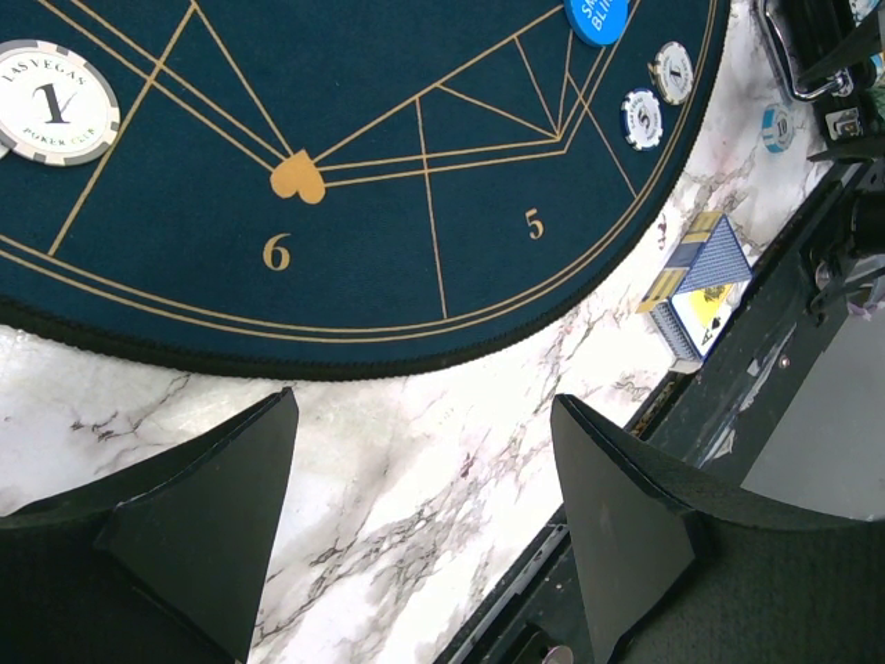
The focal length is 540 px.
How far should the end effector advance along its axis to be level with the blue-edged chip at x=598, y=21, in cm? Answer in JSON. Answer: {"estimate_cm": 26.6}
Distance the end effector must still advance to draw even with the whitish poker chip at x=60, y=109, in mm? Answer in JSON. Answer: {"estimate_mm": 96}
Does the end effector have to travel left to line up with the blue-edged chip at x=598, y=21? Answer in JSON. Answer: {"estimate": false}
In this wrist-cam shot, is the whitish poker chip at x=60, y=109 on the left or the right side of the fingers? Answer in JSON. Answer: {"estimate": "left"}
